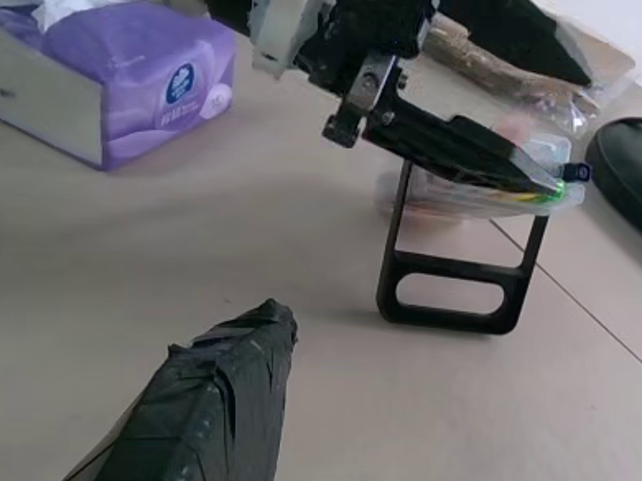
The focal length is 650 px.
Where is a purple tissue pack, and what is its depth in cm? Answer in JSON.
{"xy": [107, 83], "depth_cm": 33.1}
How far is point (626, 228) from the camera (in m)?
0.49
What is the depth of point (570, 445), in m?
0.32
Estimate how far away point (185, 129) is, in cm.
40.3
